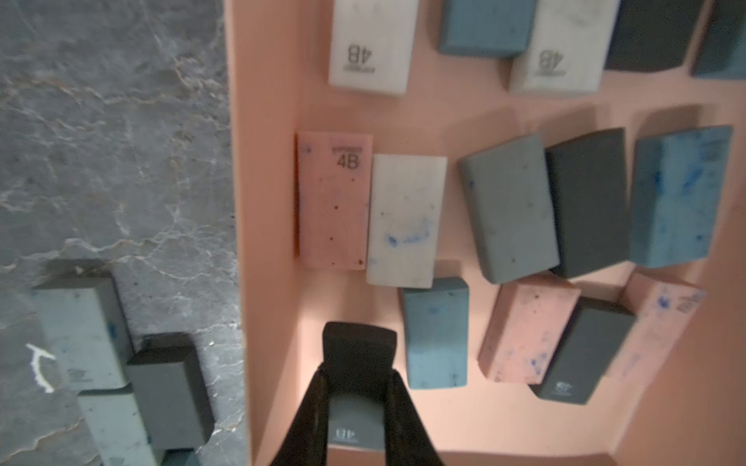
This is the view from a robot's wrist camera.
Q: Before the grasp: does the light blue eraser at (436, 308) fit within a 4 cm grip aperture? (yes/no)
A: yes
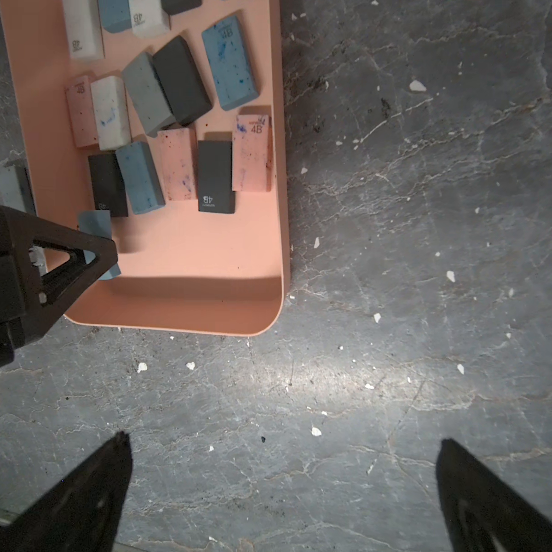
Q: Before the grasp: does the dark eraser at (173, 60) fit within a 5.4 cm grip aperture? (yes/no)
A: yes
